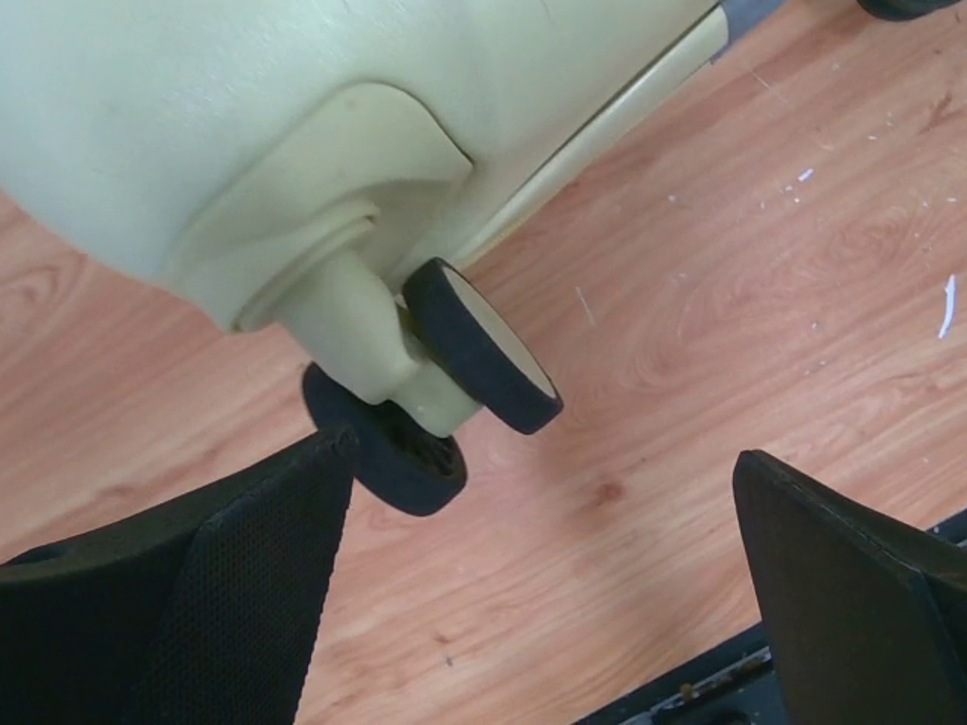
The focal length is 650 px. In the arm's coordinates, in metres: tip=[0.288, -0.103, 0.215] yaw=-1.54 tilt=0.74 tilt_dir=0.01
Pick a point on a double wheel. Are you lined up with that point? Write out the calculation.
Double wheel: pixel (413, 468)
Going straight down, the gripper lands at: (543, 414)
Offset right in the image ≈ -0.035 m
Offset up in the image ≈ -0.014 m
Image right, in the arm's axes = (cos(yaw), sin(yaw)) = (cos(-1.54), sin(-1.54)) = (0.031, -1.000)
Image up, in the arm's axes = (-sin(yaw), cos(yaw)) = (1.000, 0.031)
Move = offset right × image right + offset up × image up = -0.035 × (0.031, -1.000) + (-0.014) × (1.000, 0.031) = (-0.015, 0.035) m
Target = tip + move = (0.288, -0.103) + (-0.015, 0.035) = (0.273, -0.068) m
Length of the move = √((-0.015)² + 0.035²) = 0.038 m
Lined up (within 0.02 m)? 0.038 ≥ 0.02, so no
